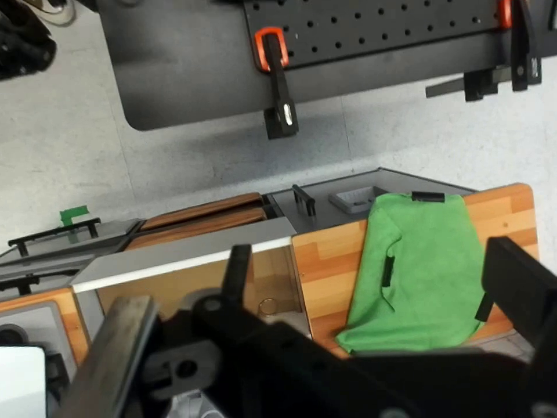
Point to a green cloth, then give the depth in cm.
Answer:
(425, 272), 64.0 cm

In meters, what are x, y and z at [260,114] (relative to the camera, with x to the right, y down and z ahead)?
(-0.048, -0.254, 1.149)

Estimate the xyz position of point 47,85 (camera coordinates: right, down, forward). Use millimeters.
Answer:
(-574, -309, 1096)

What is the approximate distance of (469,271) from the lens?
65.2 cm

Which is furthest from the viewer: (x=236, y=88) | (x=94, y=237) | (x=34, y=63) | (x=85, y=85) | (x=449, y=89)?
(x=85, y=85)

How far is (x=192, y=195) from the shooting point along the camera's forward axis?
1.171 metres

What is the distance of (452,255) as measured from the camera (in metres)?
0.643

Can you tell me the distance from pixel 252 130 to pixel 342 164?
26.3 centimetres

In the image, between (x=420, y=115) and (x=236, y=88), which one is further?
(x=420, y=115)

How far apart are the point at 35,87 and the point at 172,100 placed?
83.4cm

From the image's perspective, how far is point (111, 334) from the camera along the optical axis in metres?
0.101

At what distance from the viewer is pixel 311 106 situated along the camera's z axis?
114.9 centimetres

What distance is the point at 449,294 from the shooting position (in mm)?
653

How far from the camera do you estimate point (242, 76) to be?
0.450 meters

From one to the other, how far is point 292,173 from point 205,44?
0.747 m

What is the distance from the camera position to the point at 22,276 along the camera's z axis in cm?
72.0

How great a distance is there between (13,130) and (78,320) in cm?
70.5

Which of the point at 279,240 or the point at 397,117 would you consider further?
the point at 397,117
